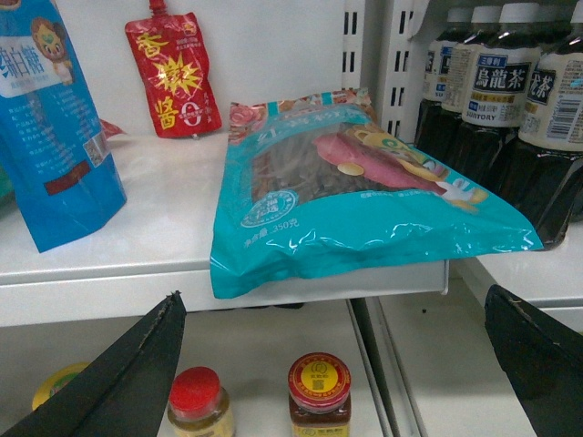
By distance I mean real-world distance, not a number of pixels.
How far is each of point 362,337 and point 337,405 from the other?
0.840 feet

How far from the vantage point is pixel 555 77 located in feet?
0.945

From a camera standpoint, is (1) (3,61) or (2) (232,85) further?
(2) (232,85)

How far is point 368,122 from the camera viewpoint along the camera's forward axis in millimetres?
372

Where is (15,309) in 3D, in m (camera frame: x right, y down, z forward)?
(-0.199, 0.056, 0.254)

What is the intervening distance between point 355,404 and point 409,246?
1.160ft

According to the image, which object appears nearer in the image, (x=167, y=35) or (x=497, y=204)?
(x=497, y=204)

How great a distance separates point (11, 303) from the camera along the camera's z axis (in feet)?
0.827

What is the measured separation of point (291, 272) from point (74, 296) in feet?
0.511

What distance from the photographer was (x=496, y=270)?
1.062 feet

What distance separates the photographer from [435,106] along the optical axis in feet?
1.578

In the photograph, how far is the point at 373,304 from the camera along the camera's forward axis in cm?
63.4

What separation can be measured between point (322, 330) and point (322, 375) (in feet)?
0.684

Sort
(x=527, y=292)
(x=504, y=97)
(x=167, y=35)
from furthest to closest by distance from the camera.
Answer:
1. (x=167, y=35)
2. (x=504, y=97)
3. (x=527, y=292)

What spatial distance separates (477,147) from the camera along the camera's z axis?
1.267 feet

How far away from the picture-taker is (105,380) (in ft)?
0.223

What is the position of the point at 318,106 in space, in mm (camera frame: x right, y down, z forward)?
(25, -159, 467)
